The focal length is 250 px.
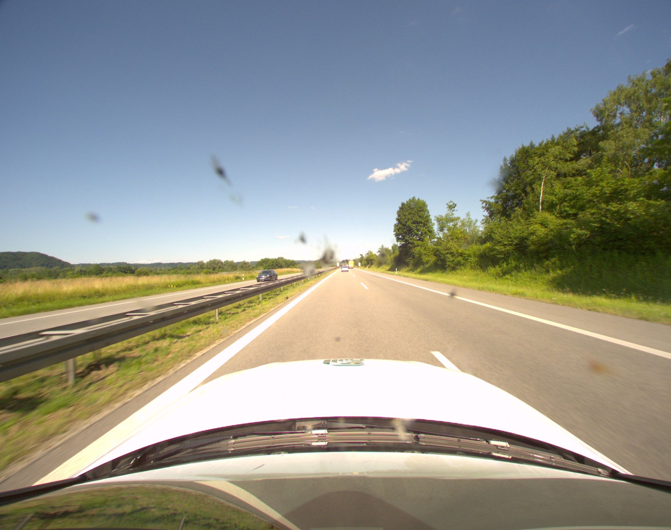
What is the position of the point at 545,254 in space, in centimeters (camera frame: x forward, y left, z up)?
(1616, -1323, 59)

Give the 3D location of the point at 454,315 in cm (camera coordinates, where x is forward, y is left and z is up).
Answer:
(733, -334, -149)

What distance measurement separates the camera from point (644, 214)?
11398 millimetres

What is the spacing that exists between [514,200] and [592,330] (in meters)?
41.8

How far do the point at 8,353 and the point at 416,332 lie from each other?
19.5ft

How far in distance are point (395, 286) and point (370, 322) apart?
11.4 meters

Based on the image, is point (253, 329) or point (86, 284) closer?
point (253, 329)

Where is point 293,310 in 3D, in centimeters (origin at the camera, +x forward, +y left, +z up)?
(852, 159, -157)

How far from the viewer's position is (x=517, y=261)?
1835 cm

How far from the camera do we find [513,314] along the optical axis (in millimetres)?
7267

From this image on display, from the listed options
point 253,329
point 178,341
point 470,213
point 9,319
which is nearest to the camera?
point 178,341

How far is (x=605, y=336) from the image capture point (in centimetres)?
507

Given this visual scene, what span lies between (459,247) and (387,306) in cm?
2351

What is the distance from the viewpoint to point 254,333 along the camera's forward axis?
5679mm

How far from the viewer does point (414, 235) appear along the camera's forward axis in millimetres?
44997

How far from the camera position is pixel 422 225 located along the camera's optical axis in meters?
43.9

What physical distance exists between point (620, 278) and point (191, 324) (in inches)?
667

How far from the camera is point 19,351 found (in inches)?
104

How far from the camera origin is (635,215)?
11.3 m

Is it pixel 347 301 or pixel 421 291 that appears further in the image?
pixel 421 291

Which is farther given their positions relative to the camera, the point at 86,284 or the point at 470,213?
the point at 470,213

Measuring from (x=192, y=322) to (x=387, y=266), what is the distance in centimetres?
6680

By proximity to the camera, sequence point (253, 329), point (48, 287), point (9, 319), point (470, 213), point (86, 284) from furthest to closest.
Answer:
point (470, 213), point (86, 284), point (48, 287), point (9, 319), point (253, 329)
